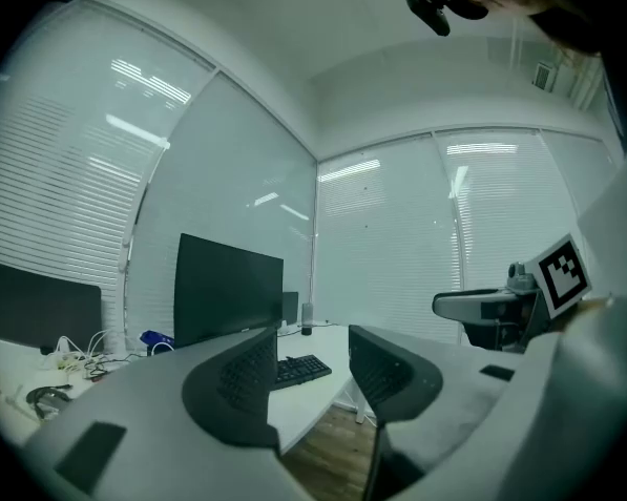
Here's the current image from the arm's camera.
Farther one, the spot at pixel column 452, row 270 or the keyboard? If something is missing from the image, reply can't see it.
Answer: The spot at pixel column 452, row 270
